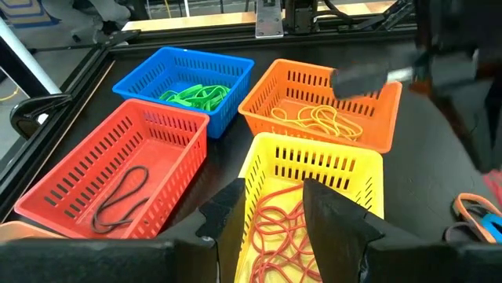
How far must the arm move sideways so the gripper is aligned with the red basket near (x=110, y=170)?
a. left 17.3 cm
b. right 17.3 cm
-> a
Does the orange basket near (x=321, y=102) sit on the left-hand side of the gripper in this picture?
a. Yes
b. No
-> b
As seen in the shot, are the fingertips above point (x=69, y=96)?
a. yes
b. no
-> b
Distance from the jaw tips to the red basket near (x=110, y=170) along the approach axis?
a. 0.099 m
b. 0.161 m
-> b
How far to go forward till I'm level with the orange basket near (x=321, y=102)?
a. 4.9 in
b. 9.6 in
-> b
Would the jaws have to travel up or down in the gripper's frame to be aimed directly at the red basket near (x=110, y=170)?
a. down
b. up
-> a
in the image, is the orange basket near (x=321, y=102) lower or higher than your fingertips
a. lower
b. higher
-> b
